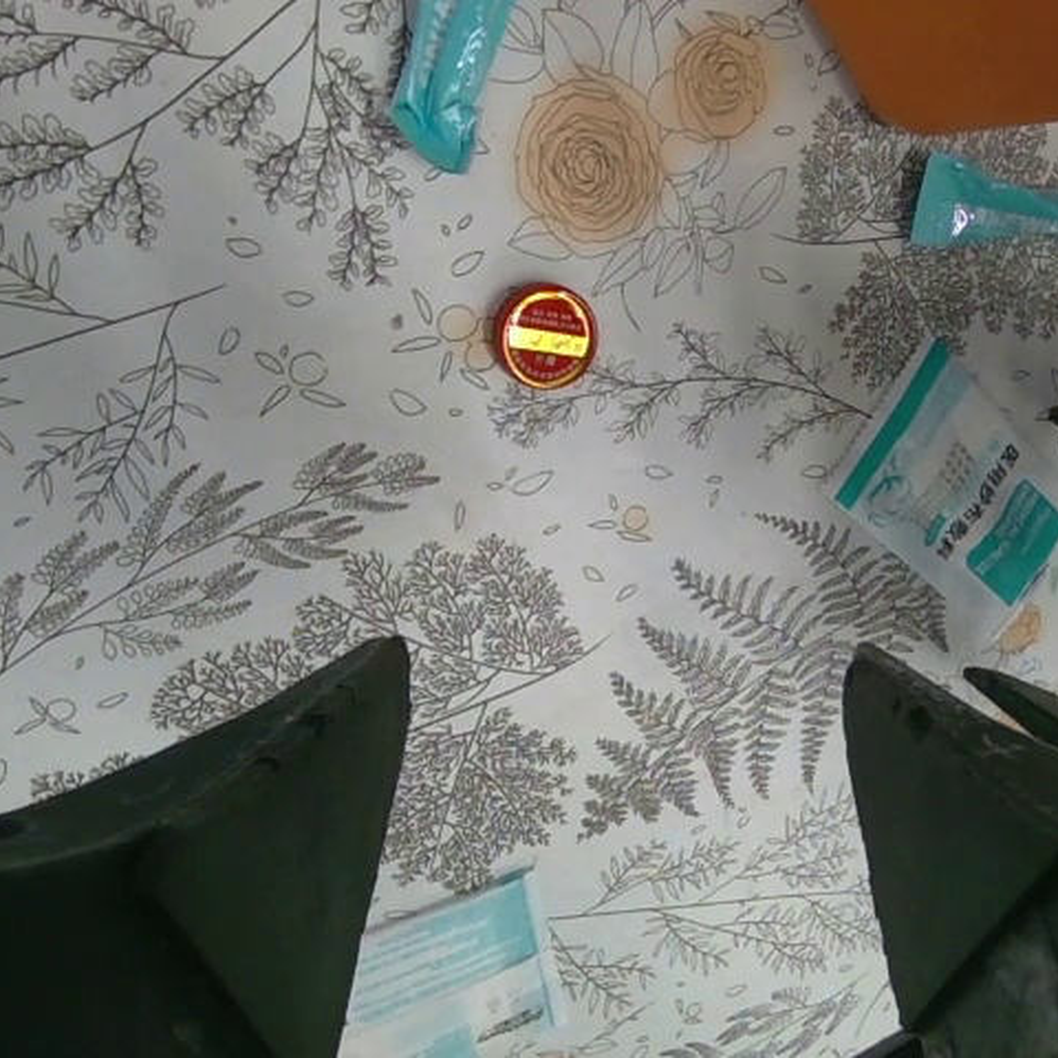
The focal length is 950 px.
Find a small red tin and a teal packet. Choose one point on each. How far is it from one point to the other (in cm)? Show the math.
Small red tin: at (547, 320), depth ~ 23.1 cm
Teal packet: at (975, 208), depth ~ 27.0 cm
Difference across the image ~ 12.6 cm
Depth difference = 27.0 - 23.1 = 3.9 cm
Total distance = sqrt(difference across the image**2 + depth difference**2) = sqrt(12.6**2 + 3.9**2) = 13.2 cm
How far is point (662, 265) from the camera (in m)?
0.25
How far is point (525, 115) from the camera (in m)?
0.22
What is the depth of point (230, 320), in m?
0.21
